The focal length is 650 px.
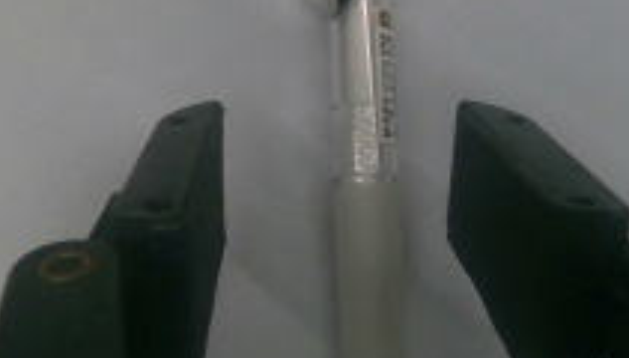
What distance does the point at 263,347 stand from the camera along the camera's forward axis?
0.114 metres

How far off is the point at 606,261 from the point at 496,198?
0.050 feet

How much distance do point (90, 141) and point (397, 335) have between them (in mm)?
62

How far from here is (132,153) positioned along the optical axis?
113mm

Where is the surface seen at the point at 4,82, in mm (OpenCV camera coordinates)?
(-56, -17, 112)

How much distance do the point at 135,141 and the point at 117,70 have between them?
14mm

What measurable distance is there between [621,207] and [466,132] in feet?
0.076

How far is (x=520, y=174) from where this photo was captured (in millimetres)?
78

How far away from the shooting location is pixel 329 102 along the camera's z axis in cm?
11.8

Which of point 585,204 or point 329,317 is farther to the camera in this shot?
point 329,317

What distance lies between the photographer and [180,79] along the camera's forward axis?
4.56 inches

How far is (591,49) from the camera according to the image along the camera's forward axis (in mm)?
126

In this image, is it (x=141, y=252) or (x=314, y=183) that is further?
(x=314, y=183)

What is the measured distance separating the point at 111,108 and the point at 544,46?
8.2 cm

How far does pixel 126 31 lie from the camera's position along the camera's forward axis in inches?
4.54

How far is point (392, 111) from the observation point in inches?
4.40

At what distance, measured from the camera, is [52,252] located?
67 millimetres

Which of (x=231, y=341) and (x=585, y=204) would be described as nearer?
(x=585, y=204)

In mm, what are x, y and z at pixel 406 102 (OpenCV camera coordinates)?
(17, -14, 121)

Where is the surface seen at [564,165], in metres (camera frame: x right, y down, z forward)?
(0.030, -0.002, 0.080)
